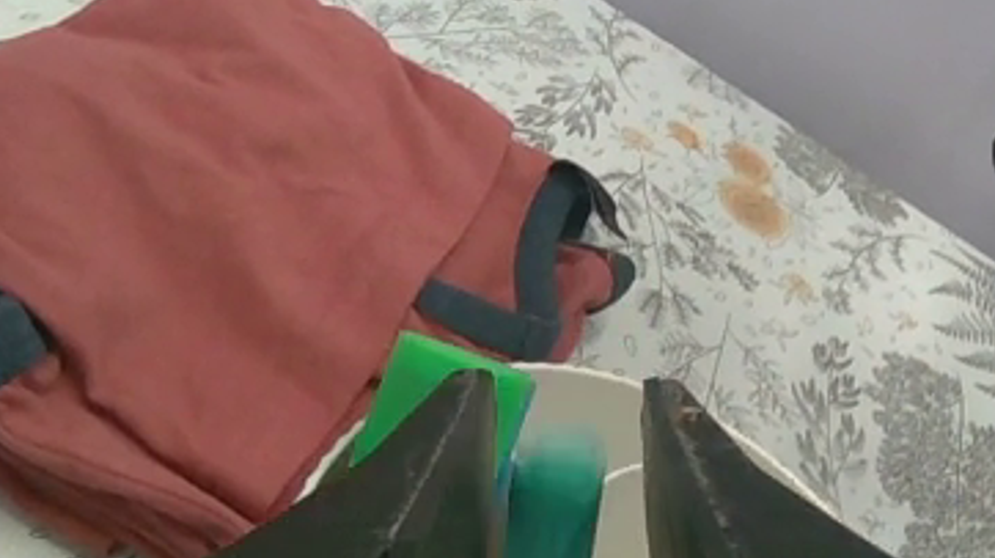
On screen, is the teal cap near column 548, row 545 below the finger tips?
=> Yes.
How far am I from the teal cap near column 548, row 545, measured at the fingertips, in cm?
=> 2.2 centimeters.
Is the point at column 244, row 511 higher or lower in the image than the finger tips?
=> Lower.
